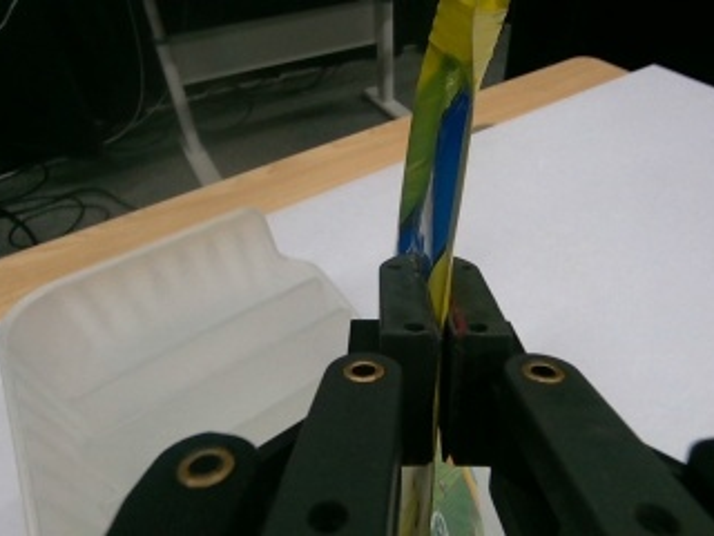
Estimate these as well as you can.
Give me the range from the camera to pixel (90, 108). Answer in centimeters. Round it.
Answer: About 168 cm.
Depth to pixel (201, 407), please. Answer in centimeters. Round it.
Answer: Close to 21 cm.
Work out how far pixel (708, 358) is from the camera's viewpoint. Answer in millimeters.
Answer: 277 mm, roughly.
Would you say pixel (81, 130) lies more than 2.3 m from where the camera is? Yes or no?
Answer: No.
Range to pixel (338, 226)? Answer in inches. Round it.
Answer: Maybe 15 in.
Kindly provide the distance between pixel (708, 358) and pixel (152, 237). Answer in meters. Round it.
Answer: Close to 0.41 m.
